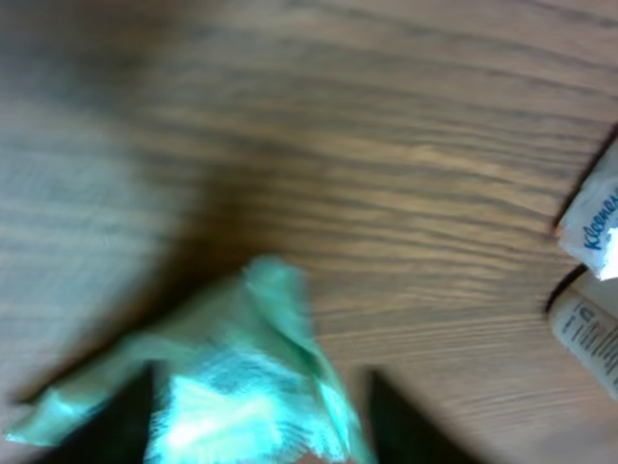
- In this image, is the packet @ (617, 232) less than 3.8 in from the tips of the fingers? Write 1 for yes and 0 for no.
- 0
